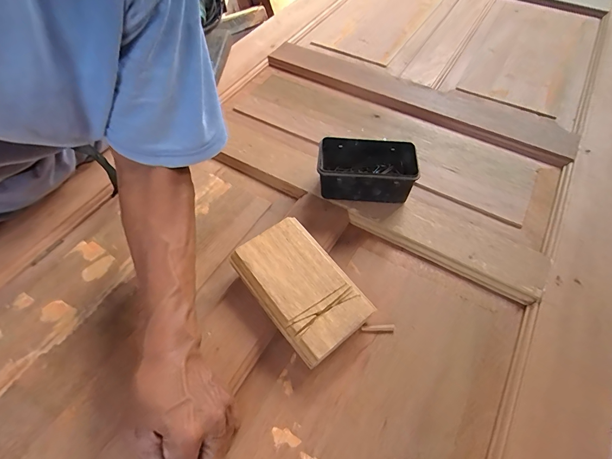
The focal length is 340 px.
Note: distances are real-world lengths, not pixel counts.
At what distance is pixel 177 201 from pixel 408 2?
843mm

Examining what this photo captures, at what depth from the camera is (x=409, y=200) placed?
1.748 ft

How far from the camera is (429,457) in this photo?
34.9 centimetres

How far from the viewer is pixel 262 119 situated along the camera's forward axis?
0.65 m

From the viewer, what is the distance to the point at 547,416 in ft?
1.19

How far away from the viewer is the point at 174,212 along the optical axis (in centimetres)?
38.0

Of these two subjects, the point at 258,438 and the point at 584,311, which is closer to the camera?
the point at 258,438

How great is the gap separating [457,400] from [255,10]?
156.0 centimetres

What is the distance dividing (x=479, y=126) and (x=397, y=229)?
0.30 metres

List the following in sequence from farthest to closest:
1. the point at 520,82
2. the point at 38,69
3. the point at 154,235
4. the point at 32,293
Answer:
the point at 520,82
the point at 32,293
the point at 154,235
the point at 38,69

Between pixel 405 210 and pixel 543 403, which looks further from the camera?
pixel 405 210

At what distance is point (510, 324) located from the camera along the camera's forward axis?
16.96 inches

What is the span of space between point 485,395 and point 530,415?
49mm

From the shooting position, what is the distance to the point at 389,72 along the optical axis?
715 mm

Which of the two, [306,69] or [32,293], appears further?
[306,69]

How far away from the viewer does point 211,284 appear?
473mm

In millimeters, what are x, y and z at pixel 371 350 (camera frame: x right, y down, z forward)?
(80, 146, 411)

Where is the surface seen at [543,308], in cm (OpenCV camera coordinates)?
(31.0, 10.3, 43.3)

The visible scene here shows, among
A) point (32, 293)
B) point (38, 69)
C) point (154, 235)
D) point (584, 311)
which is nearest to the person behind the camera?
point (38, 69)

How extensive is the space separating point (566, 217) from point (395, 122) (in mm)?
321

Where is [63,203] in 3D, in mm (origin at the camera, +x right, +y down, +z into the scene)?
(-371, -41, 546)

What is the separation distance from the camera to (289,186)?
55.7 centimetres

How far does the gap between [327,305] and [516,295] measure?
0.845 ft
